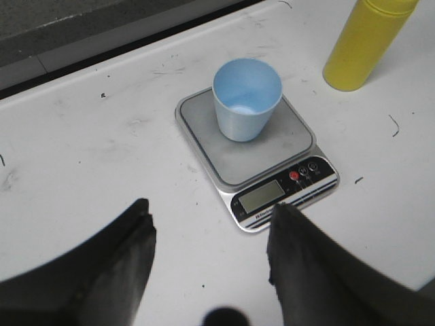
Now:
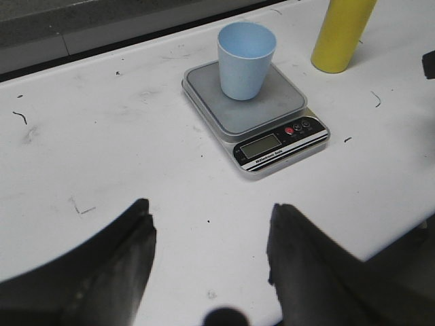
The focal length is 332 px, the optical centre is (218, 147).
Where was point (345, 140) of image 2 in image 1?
[356, 181]
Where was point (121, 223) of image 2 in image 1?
on the gripper
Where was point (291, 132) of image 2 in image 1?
[297, 178]
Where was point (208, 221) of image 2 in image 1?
[203, 286]
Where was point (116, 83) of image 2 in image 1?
[101, 108]
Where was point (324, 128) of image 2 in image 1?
[333, 171]
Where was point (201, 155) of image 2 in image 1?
[196, 203]
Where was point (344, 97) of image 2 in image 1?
[357, 123]
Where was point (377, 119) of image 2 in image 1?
[393, 153]
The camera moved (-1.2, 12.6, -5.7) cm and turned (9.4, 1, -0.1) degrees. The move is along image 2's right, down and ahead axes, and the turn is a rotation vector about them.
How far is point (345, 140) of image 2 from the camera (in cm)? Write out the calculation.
Same point in image 1: (356, 181)
Lens distortion: small
Without the rotation = (356, 181) rotated by (-9.4, -1, 0.1) degrees = (353, 237)
Parallax in y = 237 - 140 = 97 px
Pixels from centre = 237 - 147 = 90 px
Depth = (focal length * move down - pixels from centre * move ahead) / parallax = (332 * 12.6 - 90 * (-5.7)) / 97 = (4183.2 - (-513)) / 97 = 4696.2 / 97 = 48.4 cm
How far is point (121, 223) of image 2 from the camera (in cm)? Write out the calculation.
Same point in image 1: it moves with the camera, so can't triangulate
Estimated depth ~ 9.7 cm
